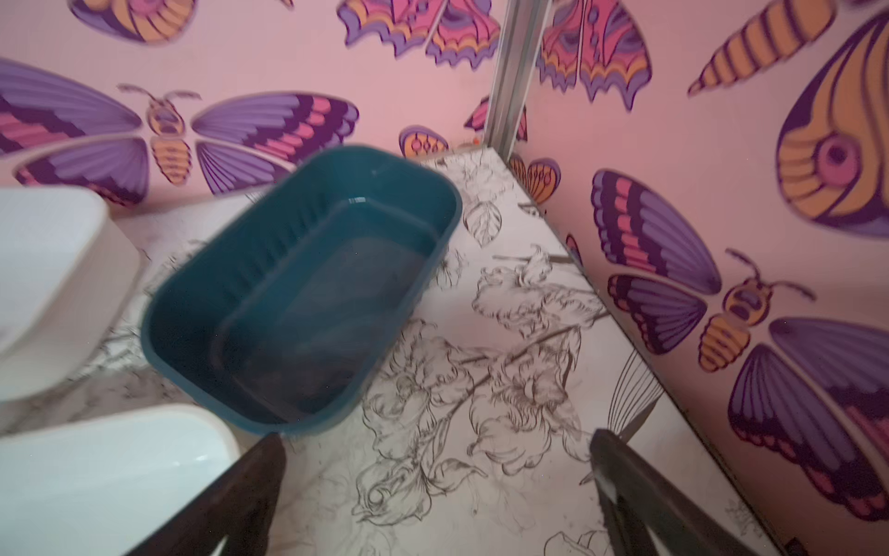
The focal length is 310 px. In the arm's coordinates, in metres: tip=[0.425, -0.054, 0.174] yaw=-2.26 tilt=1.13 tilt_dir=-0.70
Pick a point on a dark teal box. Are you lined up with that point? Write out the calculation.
Dark teal box: pixel (308, 288)
Going straight down, the gripper lands at: (434, 499)
Error right in the picture ≈ -0.127 m
Error up in the picture ≈ 0.159 m
Picture right, in the arm's axes = (cos(yaw), sin(yaw)) = (cos(-2.26), sin(-2.26)) = (-0.636, -0.772)
Picture up, in the arm's axes = (-sin(yaw), cos(yaw)) = (0.772, -0.636)
Move = error right × picture right + error up × picture up = -0.127 × (-0.636, -0.772) + 0.159 × (0.772, -0.636) = (0.204, -0.003) m
Goal = tip + move = (0.425, -0.054) + (0.204, -0.003) = (0.629, -0.057) m
Distance to move = √(0.204² + (-0.003)²) = 0.204 m
Lined up (within 0.02 m)? 0.204 ≥ 0.02, so no
